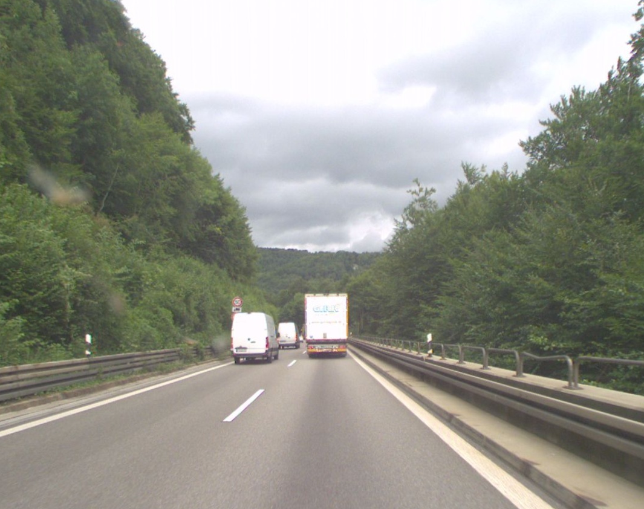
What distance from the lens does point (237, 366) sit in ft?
94.3

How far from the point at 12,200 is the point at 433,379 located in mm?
13398

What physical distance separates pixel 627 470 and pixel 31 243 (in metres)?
15.9

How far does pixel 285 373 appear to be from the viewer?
2247cm

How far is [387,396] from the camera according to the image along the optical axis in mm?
13918

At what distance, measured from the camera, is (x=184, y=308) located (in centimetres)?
2991

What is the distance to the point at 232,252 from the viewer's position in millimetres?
77158

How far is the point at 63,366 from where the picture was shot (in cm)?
1456

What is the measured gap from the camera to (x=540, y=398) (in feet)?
23.6

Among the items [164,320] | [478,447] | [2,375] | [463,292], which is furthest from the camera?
[463,292]

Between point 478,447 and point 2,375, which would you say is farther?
point 2,375

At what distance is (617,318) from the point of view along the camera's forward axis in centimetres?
1673

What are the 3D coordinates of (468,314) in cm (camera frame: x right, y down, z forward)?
(895, 368, 3554)

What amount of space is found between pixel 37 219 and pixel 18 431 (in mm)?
12150

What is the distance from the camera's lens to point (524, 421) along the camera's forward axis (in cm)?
815

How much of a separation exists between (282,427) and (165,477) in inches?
136

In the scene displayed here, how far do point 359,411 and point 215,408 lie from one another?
311 centimetres

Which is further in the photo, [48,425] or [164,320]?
[164,320]

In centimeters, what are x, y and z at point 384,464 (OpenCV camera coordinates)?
(75, 246, 669)

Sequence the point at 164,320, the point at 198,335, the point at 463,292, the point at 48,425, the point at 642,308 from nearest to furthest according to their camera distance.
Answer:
the point at 48,425
the point at 642,308
the point at 164,320
the point at 198,335
the point at 463,292

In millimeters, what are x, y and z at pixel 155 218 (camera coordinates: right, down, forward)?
(-16860, -3380, 60371)

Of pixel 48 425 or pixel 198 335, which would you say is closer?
pixel 48 425

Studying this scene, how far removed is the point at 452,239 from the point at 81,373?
45380 millimetres
